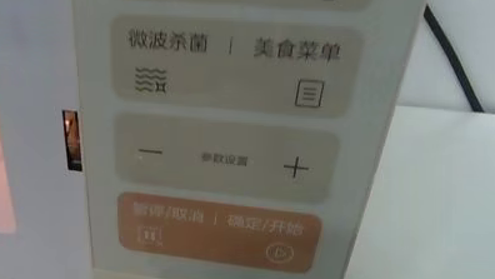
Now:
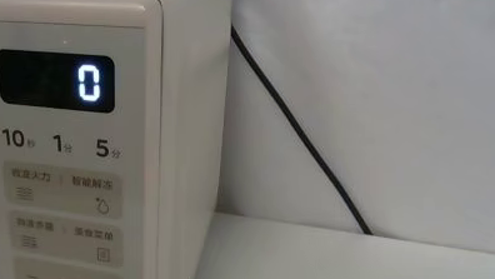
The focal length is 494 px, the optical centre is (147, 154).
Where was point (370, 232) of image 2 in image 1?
[481, 109]
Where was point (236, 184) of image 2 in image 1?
hidden
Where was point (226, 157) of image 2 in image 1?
hidden
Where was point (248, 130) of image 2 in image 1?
out of view
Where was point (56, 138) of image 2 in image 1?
out of view
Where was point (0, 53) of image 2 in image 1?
out of view
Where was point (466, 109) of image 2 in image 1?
out of view
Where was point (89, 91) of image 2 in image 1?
out of view
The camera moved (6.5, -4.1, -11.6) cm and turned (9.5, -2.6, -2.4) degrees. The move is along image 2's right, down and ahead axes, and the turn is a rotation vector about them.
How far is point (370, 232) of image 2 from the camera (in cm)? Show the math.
Same point in image 1: (481, 109)
Lens distortion: small
Corrected for the turn = (481, 109) rotated by (-9.5, 2.6, 2.4) degrees = (515, 206)
Disparity in x = 515 - 370 = 145 px
Pixels from centre = 515 - 147 = 368 px
Depth = (focal length * move right - pixels from centre * move ahead) / disparity = (494 * 6.5 - 368 * (-11.6)) / 145 = (3211 - (-4268.8)) / 145 = 7479.8 / 145 = 51.6 cm
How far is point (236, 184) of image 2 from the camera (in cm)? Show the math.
Same point in image 1: hidden, so can't triangulate
Depth by eye: about 53.5 cm
